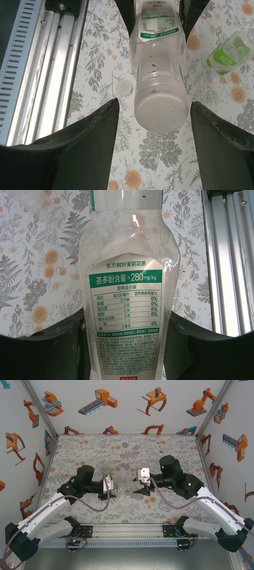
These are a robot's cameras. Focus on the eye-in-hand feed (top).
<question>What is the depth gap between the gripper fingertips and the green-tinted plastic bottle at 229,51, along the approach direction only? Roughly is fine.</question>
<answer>220 mm.</answer>
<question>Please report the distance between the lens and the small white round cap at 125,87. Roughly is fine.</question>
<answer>437 mm.</answer>
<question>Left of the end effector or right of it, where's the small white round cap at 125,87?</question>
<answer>Left.</answer>
